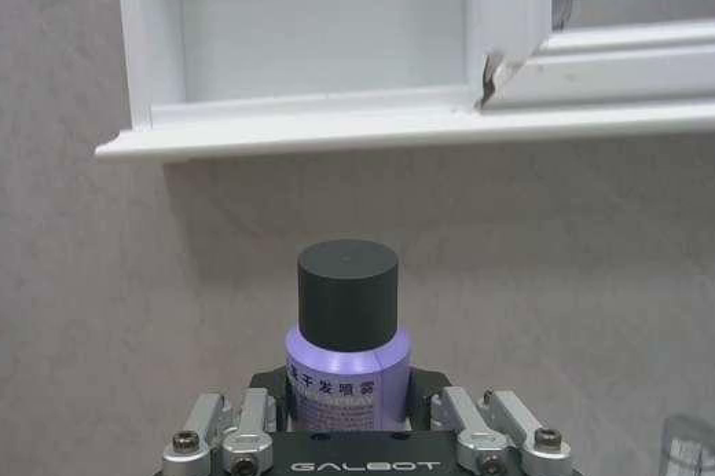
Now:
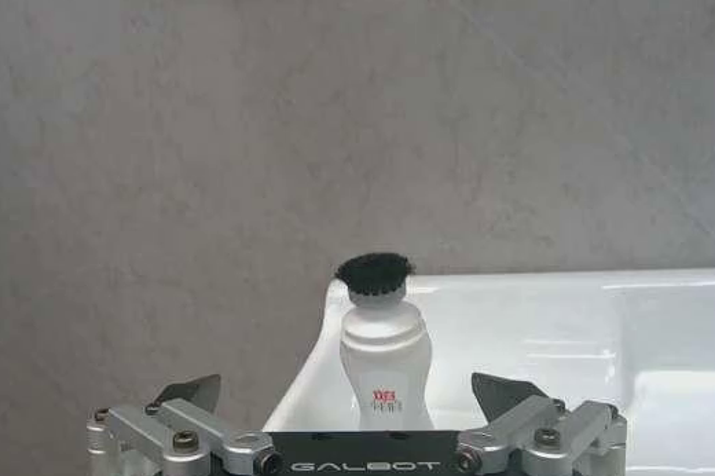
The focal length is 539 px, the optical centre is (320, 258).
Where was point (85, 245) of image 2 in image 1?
[40, 460]
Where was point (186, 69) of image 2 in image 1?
[153, 337]
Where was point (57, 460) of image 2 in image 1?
out of view
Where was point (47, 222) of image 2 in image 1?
[6, 438]
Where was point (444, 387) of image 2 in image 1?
out of view
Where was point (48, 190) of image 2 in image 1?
[13, 412]
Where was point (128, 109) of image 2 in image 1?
[100, 359]
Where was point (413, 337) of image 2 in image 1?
out of view
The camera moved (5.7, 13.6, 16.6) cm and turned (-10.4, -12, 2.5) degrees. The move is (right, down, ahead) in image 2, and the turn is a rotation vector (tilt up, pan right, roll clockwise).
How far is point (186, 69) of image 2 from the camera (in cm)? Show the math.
In image 1: (153, 337)
Lens distortion: small
Corrected for the turn = (153, 337) rotated by (10.4, 12, -2.5) degrees = (273, 242)
Parallax in y = 242 - 69 = 173 px
Pixels from centre = 242 - 258 = -16 px
Depth = (focal length × move down - pixels from centre × move ahead) / parallax = (539 × 13.6 - (-16) × 16.6) / 173 = (7330.4 - (-265.6)) / 173 = 7596 / 173 = 43.9 cm
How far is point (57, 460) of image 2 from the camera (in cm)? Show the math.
In image 1: out of view, so can't triangulate
Depth by eye ≈ 65.9 cm
